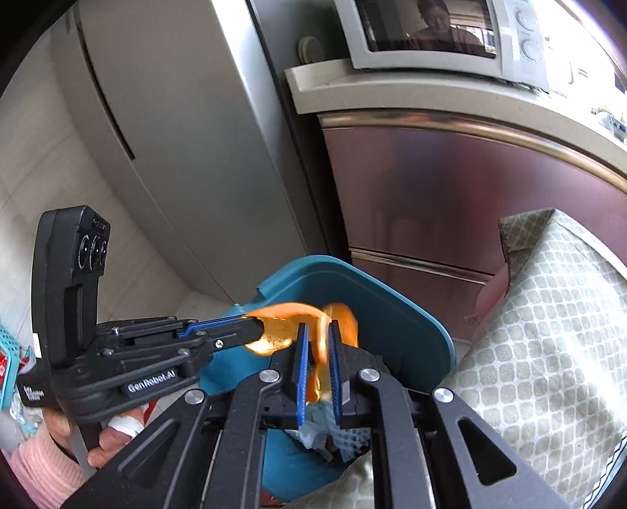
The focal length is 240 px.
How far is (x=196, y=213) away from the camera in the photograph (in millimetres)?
583

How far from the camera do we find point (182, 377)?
0.325 ft

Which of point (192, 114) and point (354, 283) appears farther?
point (192, 114)

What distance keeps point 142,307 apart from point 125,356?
1300 millimetres

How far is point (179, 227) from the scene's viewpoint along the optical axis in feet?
2.309

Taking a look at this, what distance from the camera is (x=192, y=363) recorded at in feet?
0.349

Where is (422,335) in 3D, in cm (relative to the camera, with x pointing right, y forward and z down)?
(9.4, 19.0, 5.6)

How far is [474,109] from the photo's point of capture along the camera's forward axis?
0.731ft

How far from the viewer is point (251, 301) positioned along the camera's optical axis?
0.255 m

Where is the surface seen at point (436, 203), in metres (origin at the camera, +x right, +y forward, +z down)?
(0.218, 0.383, -0.122)

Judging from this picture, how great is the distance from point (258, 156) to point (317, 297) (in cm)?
25.3

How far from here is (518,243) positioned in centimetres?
18.4

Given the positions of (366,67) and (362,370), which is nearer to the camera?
(362,370)

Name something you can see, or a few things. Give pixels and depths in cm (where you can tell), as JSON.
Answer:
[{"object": "teal trash bin", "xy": [390, 293], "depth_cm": 20.6}, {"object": "grey fridge", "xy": [176, 137], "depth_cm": 37.8}, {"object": "microwave", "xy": [431, 35]}, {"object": "green patterned cloth", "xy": [549, 313]}, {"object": "curled orange peel", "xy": [280, 327], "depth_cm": 16.3}]

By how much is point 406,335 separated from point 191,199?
57.7cm

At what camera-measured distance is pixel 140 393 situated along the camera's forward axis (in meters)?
0.079

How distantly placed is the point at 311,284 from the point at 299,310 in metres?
0.119
